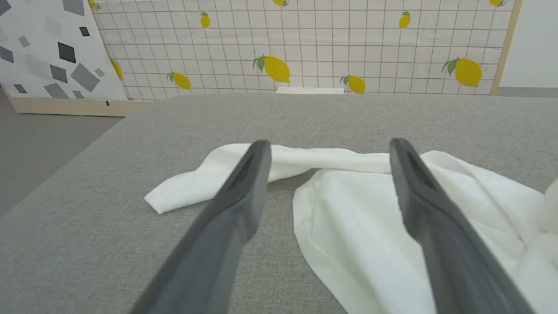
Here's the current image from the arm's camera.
Input: depth from camera for the garment at pixel x=369, y=225
Spell it out.
Output: Two hundred twenty-four millimetres
Input: Estimate depth: the lemon-printed grid screen at pixel x=306, y=8. Spell it out.
Output: Eight hundred twenty-eight millimetres
Input: The point at x=221, y=56 vs the point at x=366, y=114, which is nearer the lens?
Output: The point at x=366, y=114
Input: Camera-to-point at x=368, y=224 range? Spell it out.
Output: Two hundred twenty-four millimetres
Input: Estimate, in the real 3D scene, the distance from the lemon-printed grid screen at pixel x=306, y=8 to the garment at pixel x=369, y=225. Spell it out.
Output: Seven hundred sixty-seven millimetres
